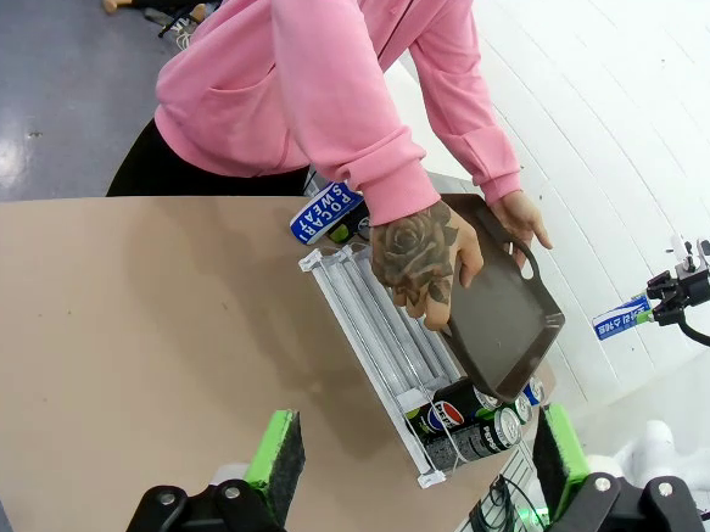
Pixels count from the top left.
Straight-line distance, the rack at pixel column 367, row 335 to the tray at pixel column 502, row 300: 22.0 cm.
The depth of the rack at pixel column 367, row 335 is 65.2 cm.
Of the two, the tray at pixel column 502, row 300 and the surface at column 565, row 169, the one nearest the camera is the tray at pixel column 502, row 300.
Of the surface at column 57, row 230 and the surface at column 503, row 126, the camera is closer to the surface at column 57, row 230.
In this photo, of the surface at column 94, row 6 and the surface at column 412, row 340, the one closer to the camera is the surface at column 412, row 340.
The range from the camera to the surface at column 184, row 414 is 40.7 cm.
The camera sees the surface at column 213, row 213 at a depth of 58.1 cm.
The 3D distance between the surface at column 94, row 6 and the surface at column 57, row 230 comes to 239.8 cm.
